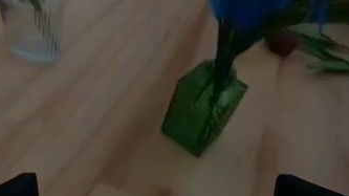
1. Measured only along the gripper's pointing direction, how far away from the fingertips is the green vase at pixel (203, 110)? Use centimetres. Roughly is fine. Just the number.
21
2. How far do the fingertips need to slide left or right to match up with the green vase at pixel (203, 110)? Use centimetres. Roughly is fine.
right by 6
